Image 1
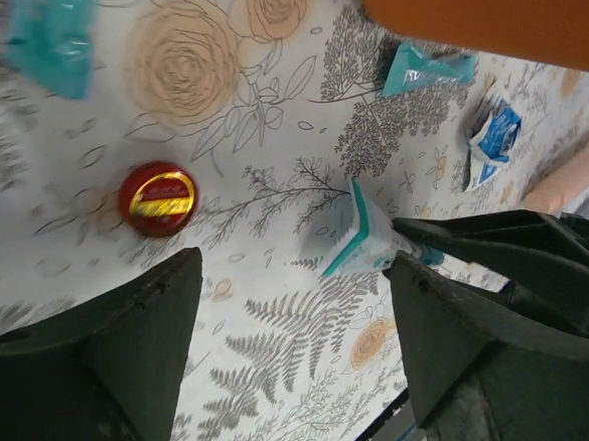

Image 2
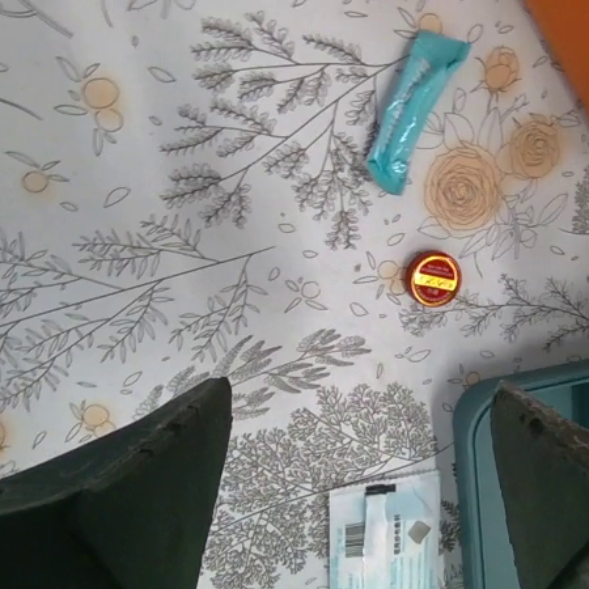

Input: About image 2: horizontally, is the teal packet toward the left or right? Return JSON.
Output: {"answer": "right"}
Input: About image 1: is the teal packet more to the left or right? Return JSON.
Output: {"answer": "left"}
